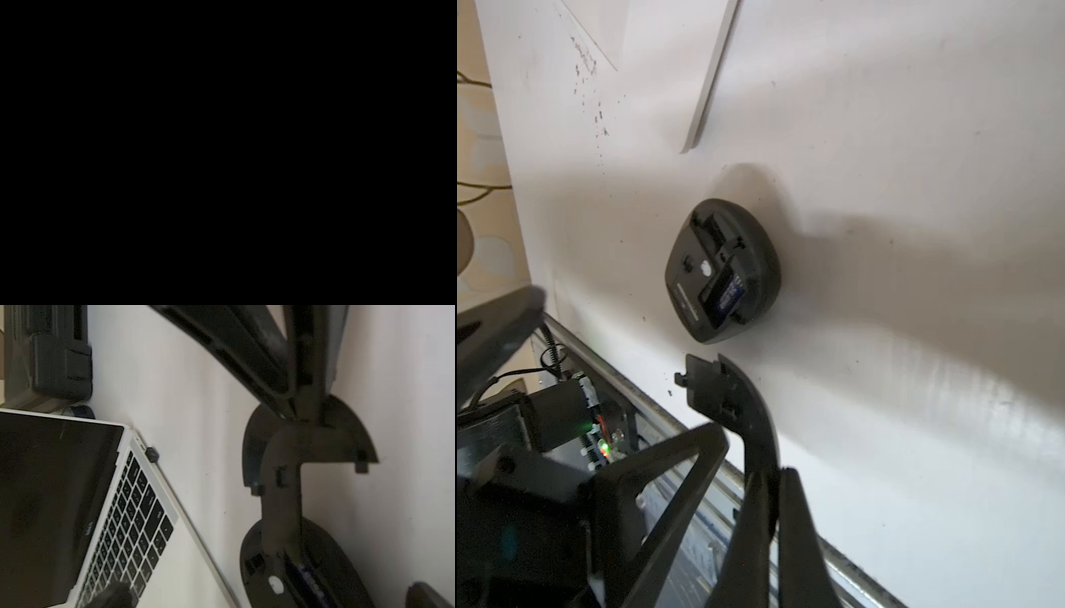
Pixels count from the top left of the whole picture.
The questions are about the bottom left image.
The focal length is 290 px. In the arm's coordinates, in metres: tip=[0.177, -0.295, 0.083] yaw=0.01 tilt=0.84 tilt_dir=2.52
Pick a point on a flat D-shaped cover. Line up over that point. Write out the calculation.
Flat D-shaped cover: pixel (309, 445)
Where the gripper would land: (363, 537)
Offset right in the picture ~ 0.003 m
Offset up in the picture ~ 0.047 m
Picture right, in the arm's axes = (cos(yaw), sin(yaw)) = (cos(0.01), sin(0.01)) = (1.000, 0.010)
Picture up, in the arm's axes = (-sin(yaw), cos(yaw)) = (-0.010, 1.000)
Move = offset right * picture right + offset up * picture up = 0.003 * (1.000, 0.010) + 0.047 * (-0.010, 1.000) = (0.003, 0.047) m
Target = tip + move = (0.177, -0.295) + (0.003, 0.047) = (0.180, -0.248) m
Length of the move = sqrt(0.003**2 + 0.047**2) = 0.047 m
Lined up before the move (within 0.02 m)? 0.047 >= 0.02, so no
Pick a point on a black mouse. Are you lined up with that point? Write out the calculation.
Black mouse: pixel (309, 602)
Where the gripper would land: (363, 537)
Offset right in the picture ~ -0.013 m
Offset up in the picture ~ -0.024 m
Picture right, in the arm's axes = (cos(yaw), sin(yaw)) = (cos(0.01), sin(0.01)) = (1.000, 0.010)
Picture up, in the arm's axes = (-sin(yaw), cos(yaw)) = (-0.010, 1.000)
Move = offset right * picture right + offset up * picture up = -0.013 * (1.000, 0.010) + (-0.024) * (-0.010, 1.000) = (-0.013, -0.024) m
Target = tip + move = (0.177, -0.295) + (-0.013, -0.024) = (0.164, -0.319) m
Length of the move = sqrt((-0.013)**2 + (-0.024)**2) = 0.027 m
Lined up (within 0.02 m)? 0.027 >= 0.02, so no
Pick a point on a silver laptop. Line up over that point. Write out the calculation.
Silver laptop: pixel (171, 602)
Where the gripper would land: (363, 537)
Offset right in the picture ~ -0.169 m
Offset up in the picture ~ -0.088 m
Picture right, in the arm's axes = (cos(yaw), sin(yaw)) = (cos(0.01), sin(0.01)) = (1.000, 0.010)
Picture up, in the arm's axes = (-sin(yaw), cos(yaw)) = (-0.010, 1.000)
Move = offset right * picture right + offset up * picture up = -0.169 * (1.000, 0.010) + (-0.088) * (-0.010, 1.000) = (-0.168, -0.090) m
Target = tip + move = (0.177, -0.295) + (-0.168, -0.090) = (0.009, -0.385) m
Length of the move = sqrt((-0.168)**2 + (-0.090)**2) = 0.191 m
Lined up before the move (within 0.02 m)? 0.191 >= 0.02, so no
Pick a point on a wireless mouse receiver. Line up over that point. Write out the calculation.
Wireless mouse receiver: pixel (151, 453)
Where the gripper would land: (363, 537)
Offset right in the picture ~ -0.197 m
Offset up in the picture ~ 0.032 m
Picture right, in the arm's axes = (cos(yaw), sin(yaw)) = (cos(0.01), sin(0.01)) = (1.000, 0.010)
Picture up, in the arm's axes = (-sin(yaw), cos(yaw)) = (-0.010, 1.000)
Move = offset right * picture right + offset up * picture up = -0.197 * (1.000, 0.010) + 0.032 * (-0.010, 1.000) = (-0.197, 0.030) m
Target = tip + move = (0.177, -0.295) + (-0.197, 0.030) = (-0.020, -0.265) m
Length of the move = sqrt((-0.197)**2 + 0.030**2) = 0.199 m
Lined up before the move (within 0.02 m)? 0.199 >= 0.02, so no
